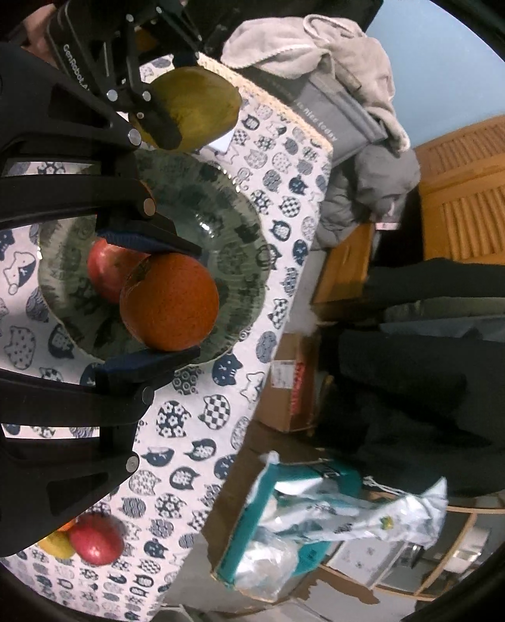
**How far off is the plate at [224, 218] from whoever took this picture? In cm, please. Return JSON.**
{"value_cm": 30.7}

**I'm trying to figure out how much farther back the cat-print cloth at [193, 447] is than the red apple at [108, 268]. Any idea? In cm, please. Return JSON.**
{"value_cm": 4.5}

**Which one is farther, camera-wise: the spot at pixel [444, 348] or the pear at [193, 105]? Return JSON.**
{"value": "spot at pixel [444, 348]"}

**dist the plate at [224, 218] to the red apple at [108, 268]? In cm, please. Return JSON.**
{"value_cm": 17.8}

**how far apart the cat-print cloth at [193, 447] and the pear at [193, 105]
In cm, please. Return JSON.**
{"value_cm": 30.5}

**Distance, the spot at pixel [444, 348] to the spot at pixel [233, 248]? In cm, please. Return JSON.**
{"value_cm": 36.2}

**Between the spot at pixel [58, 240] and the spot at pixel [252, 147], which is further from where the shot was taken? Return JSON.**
{"value": "spot at pixel [252, 147]"}

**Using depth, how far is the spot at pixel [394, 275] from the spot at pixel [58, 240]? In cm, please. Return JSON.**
{"value_cm": 60.8}

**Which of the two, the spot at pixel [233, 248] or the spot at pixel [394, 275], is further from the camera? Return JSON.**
{"value": "spot at pixel [394, 275]"}

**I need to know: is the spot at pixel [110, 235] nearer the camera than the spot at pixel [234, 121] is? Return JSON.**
{"value": true}

